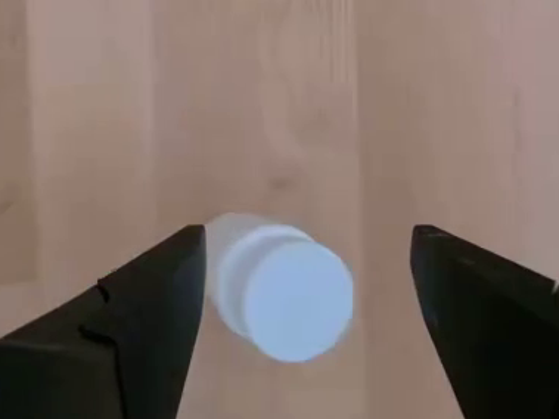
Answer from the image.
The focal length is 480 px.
to get to the bottle seen at (279, 284), which way does the gripper go and how far on each axis
0.2 inches left; 0.9 inches down; 0.7 inches forward.
